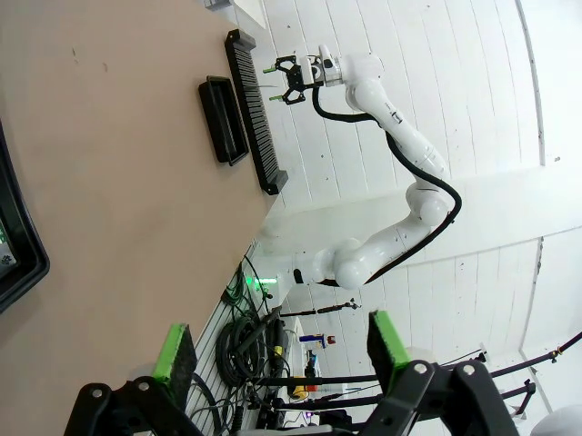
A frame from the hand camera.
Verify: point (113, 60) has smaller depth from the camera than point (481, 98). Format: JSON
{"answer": true}
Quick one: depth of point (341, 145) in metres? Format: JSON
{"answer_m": 2.07}
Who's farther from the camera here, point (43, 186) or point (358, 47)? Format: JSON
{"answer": "point (358, 47)"}
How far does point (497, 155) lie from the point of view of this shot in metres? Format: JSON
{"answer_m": 1.95}
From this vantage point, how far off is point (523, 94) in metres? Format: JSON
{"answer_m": 1.76}
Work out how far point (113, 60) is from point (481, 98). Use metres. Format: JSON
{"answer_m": 2.22}
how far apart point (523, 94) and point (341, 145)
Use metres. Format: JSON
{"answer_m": 1.39}
